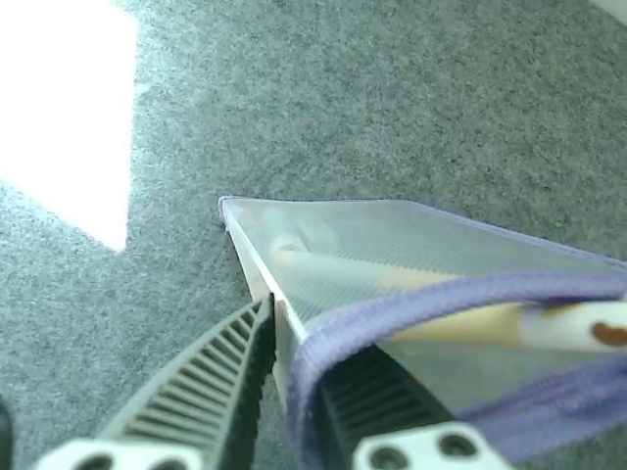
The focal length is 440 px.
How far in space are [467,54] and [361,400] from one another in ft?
1.128

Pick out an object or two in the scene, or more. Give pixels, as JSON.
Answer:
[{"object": "pouch", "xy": [392, 244]}]

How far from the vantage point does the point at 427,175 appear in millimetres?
328

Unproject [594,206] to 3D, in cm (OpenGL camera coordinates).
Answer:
(22.4, 2.3, -35.3)

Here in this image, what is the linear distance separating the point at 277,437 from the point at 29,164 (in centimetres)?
22.5

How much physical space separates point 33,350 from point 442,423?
249mm

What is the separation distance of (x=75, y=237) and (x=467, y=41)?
32.7 centimetres

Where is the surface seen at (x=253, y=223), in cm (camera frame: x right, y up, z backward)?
(-3.0, 0.6, -22.9)

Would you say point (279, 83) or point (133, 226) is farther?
point (279, 83)

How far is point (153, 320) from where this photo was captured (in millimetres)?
267

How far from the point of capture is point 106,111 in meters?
0.289

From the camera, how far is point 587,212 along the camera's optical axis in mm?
350

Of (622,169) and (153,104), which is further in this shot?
(622,169)

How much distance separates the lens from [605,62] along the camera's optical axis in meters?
0.390

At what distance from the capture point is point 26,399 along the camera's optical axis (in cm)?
24.5

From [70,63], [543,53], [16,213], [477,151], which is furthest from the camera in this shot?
[543,53]

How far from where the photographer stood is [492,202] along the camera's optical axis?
0.334m

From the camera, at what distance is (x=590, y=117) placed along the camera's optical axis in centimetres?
37.2
